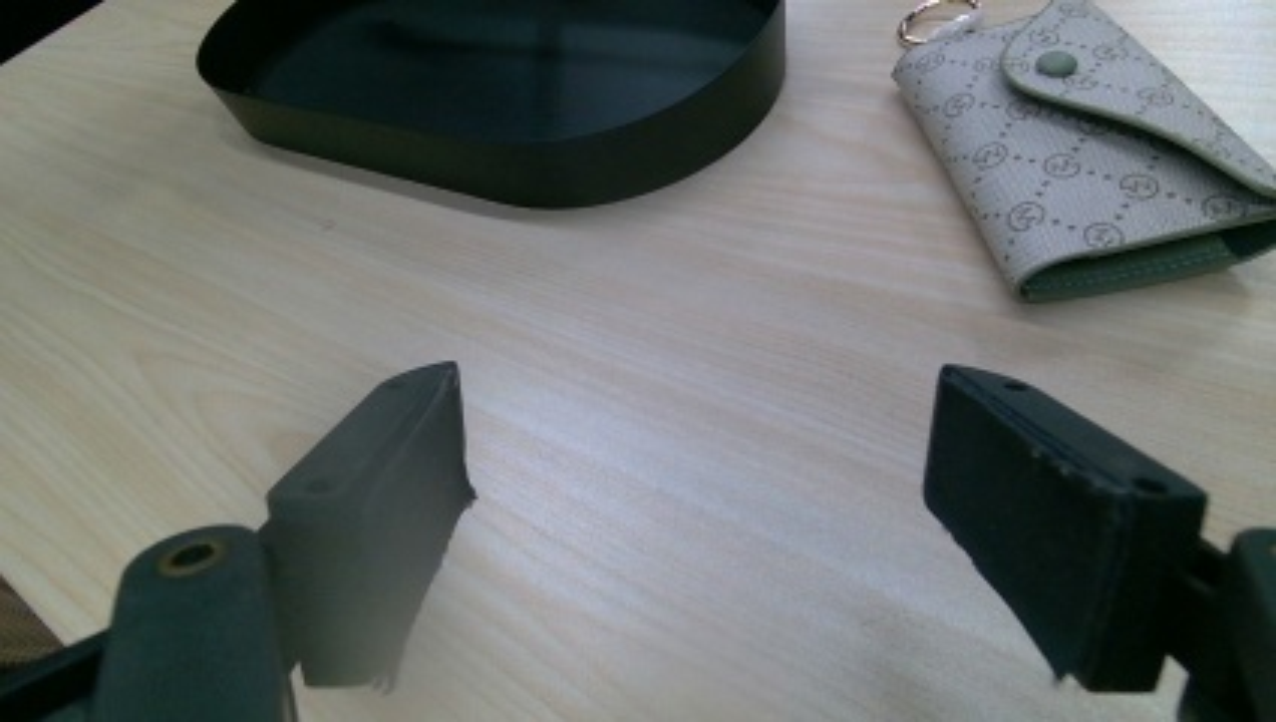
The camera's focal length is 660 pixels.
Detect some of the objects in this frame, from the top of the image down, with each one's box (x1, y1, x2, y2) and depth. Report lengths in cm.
1. patterned wallet: [894, 0, 1276, 301], 17.2 cm
2. black tray: [199, 0, 785, 208], 27.8 cm

